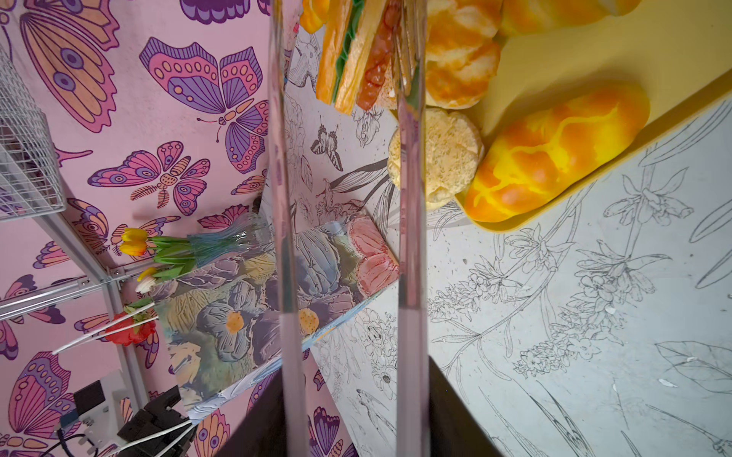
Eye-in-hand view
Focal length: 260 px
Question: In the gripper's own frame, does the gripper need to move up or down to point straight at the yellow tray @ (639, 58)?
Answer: It's up.

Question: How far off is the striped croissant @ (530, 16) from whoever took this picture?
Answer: Somewhere near 168 mm.

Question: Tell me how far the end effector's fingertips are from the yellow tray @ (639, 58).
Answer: roughly 234 mm

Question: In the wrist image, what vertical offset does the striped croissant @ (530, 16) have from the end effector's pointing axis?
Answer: 126 mm up.

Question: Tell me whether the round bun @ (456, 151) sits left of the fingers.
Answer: nope

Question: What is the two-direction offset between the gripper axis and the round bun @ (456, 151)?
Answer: It's 79 mm right and 43 mm up.

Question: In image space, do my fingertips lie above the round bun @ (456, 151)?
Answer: Nope.

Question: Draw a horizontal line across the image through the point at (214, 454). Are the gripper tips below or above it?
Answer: The gripper tips appear above the point at (214, 454) in the image.

